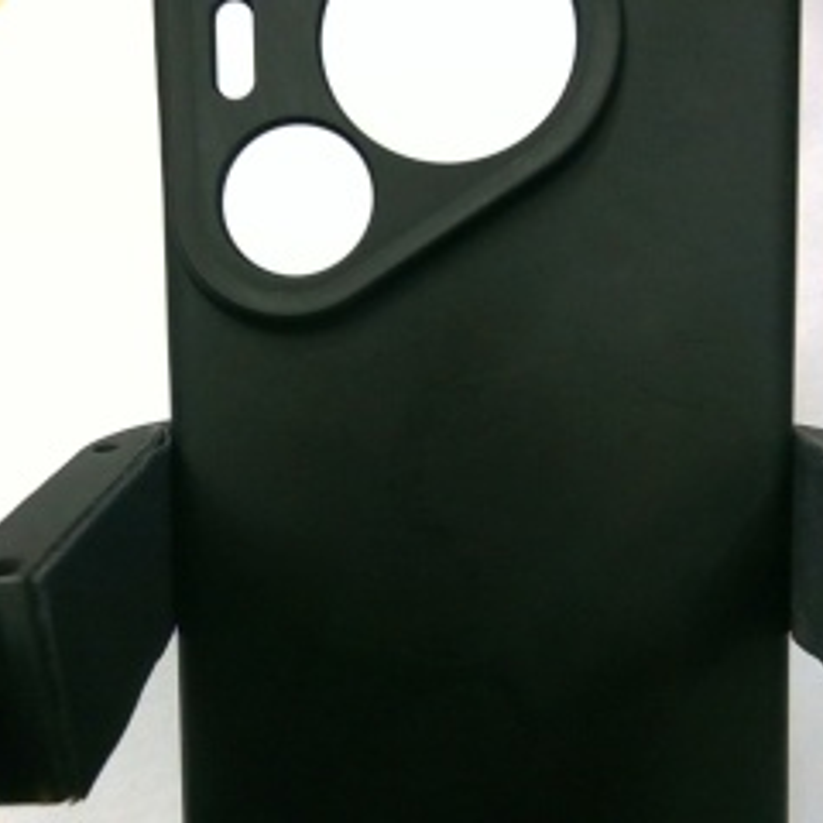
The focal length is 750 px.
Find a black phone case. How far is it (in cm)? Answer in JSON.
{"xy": [481, 413], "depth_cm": 8.3}
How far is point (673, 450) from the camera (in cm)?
8.3
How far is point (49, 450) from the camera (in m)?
0.208
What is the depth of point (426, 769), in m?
0.084
